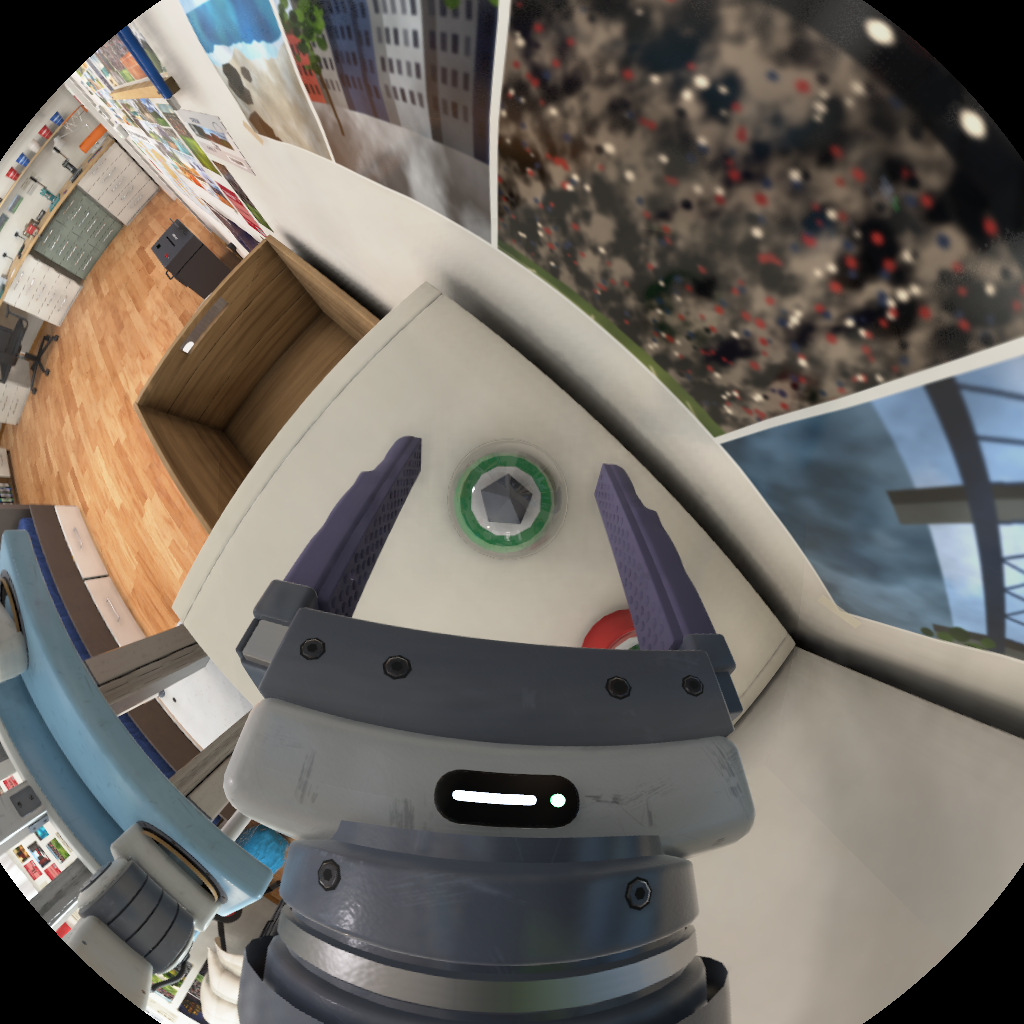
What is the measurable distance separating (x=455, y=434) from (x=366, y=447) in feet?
0.165

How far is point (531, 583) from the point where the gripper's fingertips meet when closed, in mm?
68

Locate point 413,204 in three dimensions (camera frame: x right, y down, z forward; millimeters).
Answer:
(-53, -167, 150)

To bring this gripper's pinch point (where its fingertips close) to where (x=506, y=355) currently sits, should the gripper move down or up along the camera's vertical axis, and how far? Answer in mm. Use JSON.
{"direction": "up", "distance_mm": 68}

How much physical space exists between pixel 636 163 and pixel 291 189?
1.152 feet

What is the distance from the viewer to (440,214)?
0.473ft

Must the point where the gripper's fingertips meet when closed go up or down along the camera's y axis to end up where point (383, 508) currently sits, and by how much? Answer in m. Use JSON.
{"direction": "down", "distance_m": 0.020}

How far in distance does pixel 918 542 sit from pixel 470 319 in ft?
0.793

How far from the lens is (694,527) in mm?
205

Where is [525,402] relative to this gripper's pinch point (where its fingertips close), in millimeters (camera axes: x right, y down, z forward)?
(8, -39, 33)

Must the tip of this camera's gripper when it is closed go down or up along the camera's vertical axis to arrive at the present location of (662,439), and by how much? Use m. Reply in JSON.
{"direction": "up", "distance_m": 0.019}

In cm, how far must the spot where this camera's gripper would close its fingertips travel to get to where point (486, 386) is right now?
5.9

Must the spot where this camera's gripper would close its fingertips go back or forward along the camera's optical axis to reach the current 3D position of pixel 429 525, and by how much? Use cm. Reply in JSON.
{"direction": "forward", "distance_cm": 2.9}

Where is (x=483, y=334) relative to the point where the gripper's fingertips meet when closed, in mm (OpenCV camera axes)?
(-16, -81, 31)

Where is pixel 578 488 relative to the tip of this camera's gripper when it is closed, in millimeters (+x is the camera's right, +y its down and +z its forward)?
(37, 8, 34)

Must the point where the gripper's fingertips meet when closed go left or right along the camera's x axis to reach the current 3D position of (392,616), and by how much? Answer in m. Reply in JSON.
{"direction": "left", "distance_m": 0.066}

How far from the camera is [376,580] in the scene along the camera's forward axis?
0.637 ft

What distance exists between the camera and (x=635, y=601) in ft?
0.350

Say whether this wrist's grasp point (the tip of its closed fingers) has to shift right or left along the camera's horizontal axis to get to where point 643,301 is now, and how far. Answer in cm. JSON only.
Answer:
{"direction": "right", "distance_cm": 4.8}

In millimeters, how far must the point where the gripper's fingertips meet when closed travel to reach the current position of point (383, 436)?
78
